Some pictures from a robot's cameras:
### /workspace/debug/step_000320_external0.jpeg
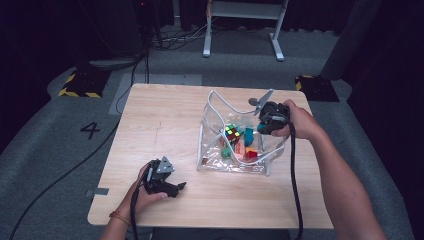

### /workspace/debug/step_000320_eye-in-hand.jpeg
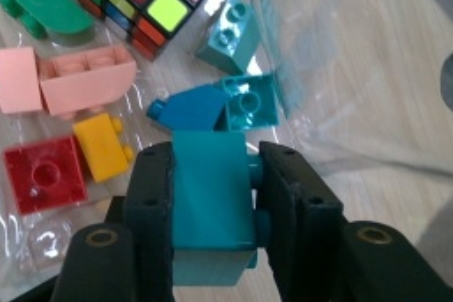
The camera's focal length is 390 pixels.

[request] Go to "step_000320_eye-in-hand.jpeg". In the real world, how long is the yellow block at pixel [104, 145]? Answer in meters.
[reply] around 0.032 m
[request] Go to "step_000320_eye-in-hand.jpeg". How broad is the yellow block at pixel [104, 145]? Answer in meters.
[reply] around 0.020 m
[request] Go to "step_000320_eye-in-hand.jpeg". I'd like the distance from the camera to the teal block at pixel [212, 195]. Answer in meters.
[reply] around 0.096 m
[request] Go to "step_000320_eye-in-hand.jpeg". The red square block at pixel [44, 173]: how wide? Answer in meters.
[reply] around 0.036 m
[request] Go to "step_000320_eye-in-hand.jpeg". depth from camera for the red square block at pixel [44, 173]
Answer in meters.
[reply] around 0.199 m
